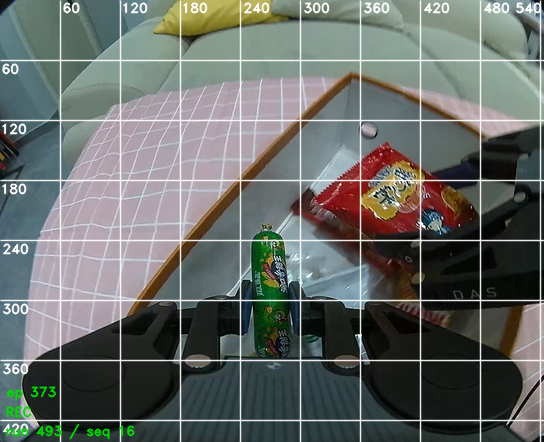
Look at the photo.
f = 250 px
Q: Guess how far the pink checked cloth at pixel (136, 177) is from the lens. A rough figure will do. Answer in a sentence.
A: The pink checked cloth at pixel (136, 177) lies at roughly 0.32 m from the camera.
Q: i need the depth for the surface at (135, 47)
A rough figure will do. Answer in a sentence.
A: The surface at (135, 47) is at a depth of 0.52 m.
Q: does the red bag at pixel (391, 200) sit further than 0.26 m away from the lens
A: no
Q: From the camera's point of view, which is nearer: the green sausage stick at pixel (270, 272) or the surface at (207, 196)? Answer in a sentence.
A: Of the green sausage stick at pixel (270, 272) and the surface at (207, 196), nearest the camera position is the green sausage stick at pixel (270, 272).
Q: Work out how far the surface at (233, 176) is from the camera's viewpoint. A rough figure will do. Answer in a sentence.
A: Along the camera's viewing axis, the surface at (233, 176) is 0.30 m out.
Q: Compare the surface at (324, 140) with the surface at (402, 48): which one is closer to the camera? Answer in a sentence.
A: Between the surface at (324, 140) and the surface at (402, 48), the one more in the foreground is the surface at (324, 140).
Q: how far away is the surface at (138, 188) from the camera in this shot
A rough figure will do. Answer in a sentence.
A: Along the camera's viewing axis, the surface at (138, 188) is 0.31 m out.
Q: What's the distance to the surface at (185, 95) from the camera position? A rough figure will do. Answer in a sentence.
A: The surface at (185, 95) sits 0.42 m from the camera.
